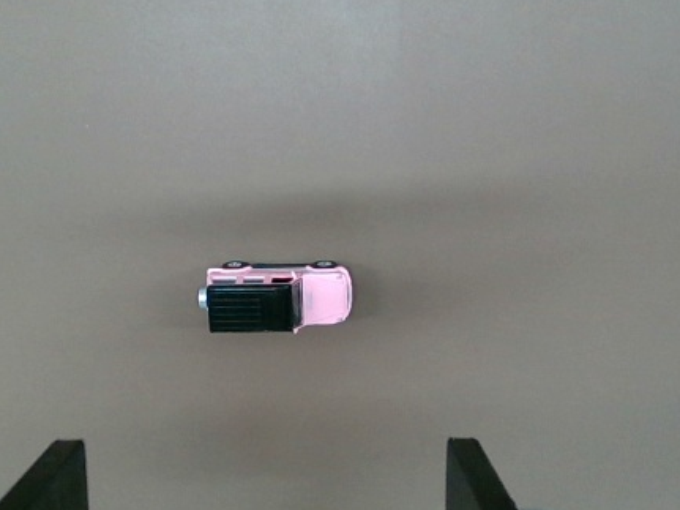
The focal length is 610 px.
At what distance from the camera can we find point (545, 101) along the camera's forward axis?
1.700 feet

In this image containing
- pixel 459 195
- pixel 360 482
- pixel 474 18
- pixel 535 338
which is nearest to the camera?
pixel 474 18

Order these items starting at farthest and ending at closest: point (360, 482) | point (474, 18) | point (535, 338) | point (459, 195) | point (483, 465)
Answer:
1. point (360, 482)
2. point (535, 338)
3. point (459, 195)
4. point (474, 18)
5. point (483, 465)

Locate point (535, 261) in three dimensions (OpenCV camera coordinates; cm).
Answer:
(17.3, 0.5, 55.5)

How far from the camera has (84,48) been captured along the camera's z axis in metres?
0.498

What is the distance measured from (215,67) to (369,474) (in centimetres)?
40.9

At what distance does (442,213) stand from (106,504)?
0.439 m

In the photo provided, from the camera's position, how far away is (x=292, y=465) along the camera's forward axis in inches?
23.81

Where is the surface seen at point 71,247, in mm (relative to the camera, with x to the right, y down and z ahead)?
(-244, -7, 544)

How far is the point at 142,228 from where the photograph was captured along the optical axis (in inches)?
21.29

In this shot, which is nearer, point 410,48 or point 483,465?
point 483,465

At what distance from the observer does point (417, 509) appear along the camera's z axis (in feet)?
2.033

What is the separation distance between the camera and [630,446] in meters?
0.605

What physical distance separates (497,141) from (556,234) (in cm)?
9.9

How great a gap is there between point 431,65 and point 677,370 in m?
0.361

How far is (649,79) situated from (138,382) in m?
0.528

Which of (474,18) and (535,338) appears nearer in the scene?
(474,18)

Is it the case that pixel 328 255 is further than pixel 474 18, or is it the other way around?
pixel 328 255

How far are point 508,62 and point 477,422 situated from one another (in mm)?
330

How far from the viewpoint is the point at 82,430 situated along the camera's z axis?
592mm

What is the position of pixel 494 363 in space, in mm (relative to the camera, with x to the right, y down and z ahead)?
(142, 100, 580)

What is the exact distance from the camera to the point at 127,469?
1.980 ft

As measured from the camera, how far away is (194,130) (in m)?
0.519
